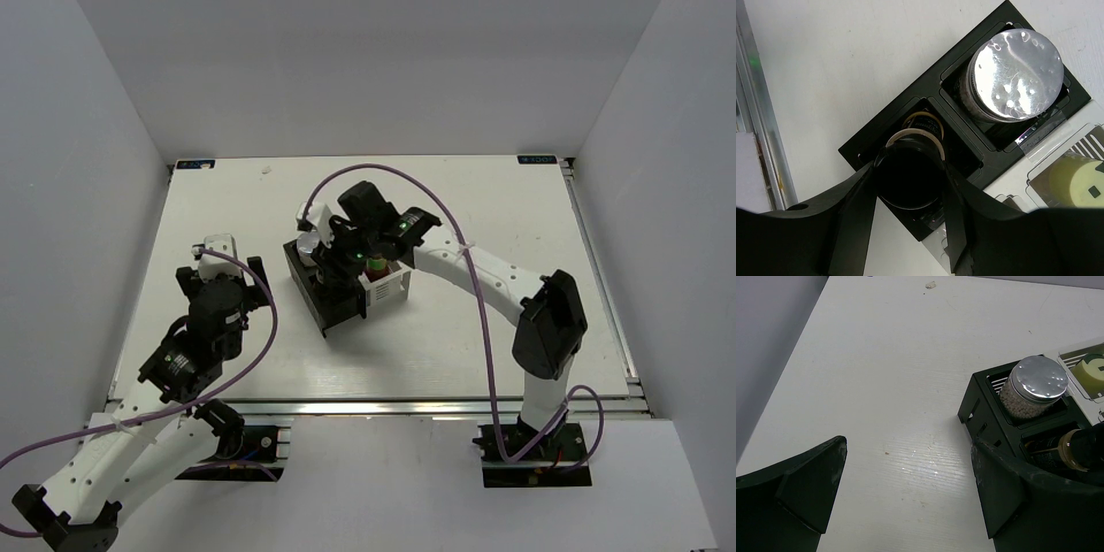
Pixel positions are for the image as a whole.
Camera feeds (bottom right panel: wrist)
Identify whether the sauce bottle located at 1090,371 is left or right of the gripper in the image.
right
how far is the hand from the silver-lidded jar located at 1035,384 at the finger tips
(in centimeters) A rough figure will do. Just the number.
17
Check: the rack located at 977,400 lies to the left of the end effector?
No
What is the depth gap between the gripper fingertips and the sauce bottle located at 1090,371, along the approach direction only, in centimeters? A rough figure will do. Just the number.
15
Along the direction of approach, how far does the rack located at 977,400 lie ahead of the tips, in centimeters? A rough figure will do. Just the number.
13
